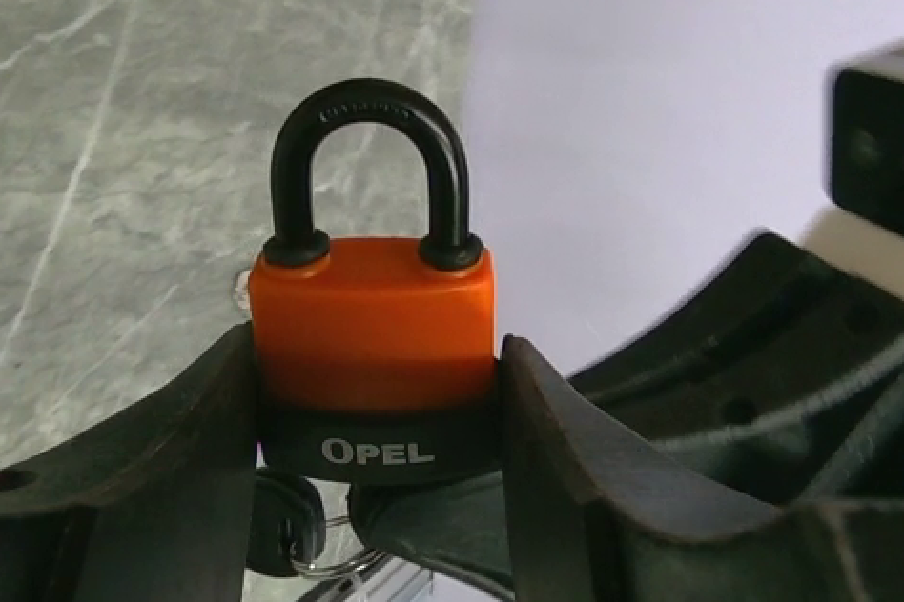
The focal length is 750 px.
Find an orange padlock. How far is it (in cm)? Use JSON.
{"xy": [372, 328], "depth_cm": 12.1}
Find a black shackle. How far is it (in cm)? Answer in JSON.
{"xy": [348, 103], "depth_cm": 11.2}
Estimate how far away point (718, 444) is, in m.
0.152
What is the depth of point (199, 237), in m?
0.418
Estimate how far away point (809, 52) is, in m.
0.597
